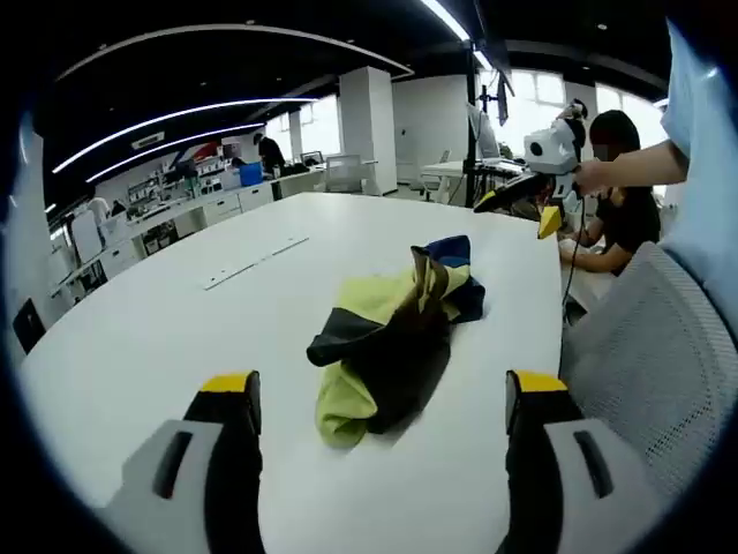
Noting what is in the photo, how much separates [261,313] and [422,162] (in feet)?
16.662

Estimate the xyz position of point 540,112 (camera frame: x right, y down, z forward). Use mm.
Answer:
(2937, -2921, 3039)

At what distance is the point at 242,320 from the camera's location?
32.2cm

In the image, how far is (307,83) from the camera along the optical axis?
3890 mm

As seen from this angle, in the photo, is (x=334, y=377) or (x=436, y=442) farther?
(x=334, y=377)

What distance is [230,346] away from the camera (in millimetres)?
272

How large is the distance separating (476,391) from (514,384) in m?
0.138

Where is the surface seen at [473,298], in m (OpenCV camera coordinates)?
(0.123, 0.036, 0.308)

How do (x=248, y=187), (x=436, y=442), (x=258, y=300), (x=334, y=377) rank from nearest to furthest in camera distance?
(x=436, y=442) < (x=334, y=377) < (x=258, y=300) < (x=248, y=187)

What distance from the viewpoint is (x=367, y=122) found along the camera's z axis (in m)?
3.758

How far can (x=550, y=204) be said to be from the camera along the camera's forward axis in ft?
0.810

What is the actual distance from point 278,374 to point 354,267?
0.828 ft

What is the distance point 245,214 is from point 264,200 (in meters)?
1.514

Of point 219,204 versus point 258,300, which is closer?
point 258,300

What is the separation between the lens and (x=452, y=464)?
0.473ft

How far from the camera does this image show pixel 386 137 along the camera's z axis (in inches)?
161.77

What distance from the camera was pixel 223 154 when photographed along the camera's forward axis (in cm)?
385.5
